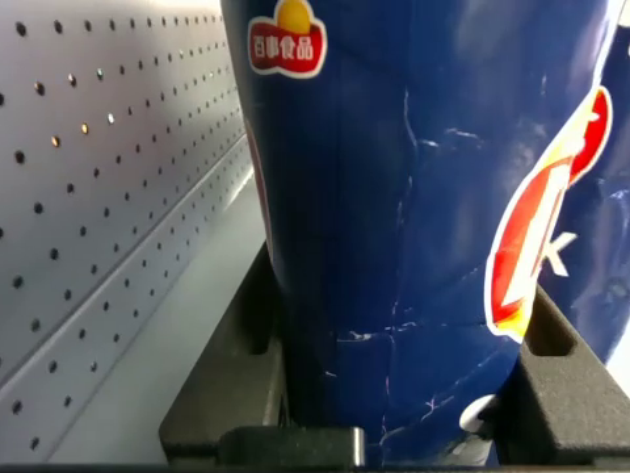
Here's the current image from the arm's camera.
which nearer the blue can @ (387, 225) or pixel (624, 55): the blue can @ (387, 225)
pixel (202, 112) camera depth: 18.9 inches
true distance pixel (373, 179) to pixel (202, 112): 18.3 inches
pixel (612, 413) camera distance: 2.3 inches
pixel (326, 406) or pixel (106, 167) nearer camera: pixel (326, 406)
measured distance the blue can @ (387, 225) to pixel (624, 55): 4.2 inches
